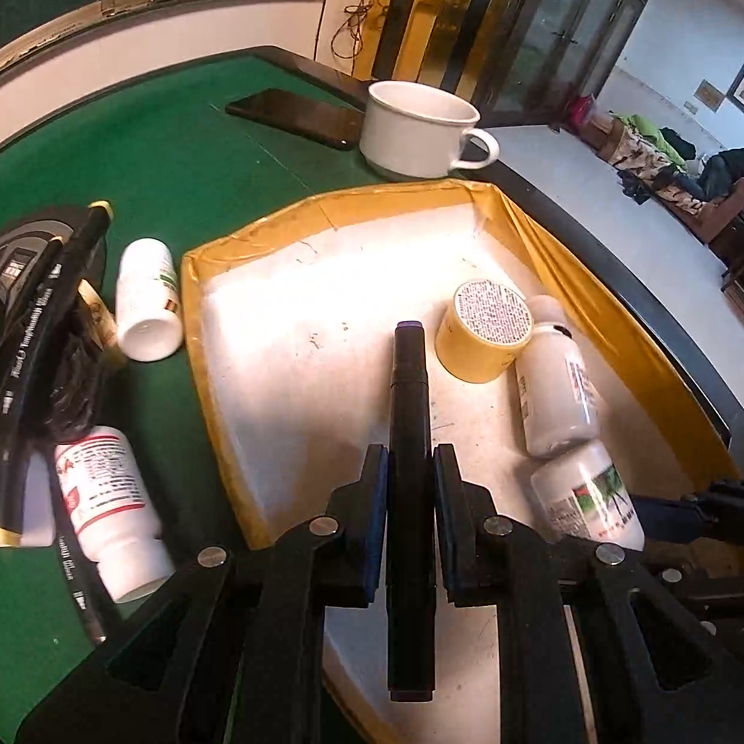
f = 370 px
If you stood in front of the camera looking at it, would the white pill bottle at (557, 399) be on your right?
no
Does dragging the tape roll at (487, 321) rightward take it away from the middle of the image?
yes
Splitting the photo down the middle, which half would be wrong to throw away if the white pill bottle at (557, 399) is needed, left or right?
right
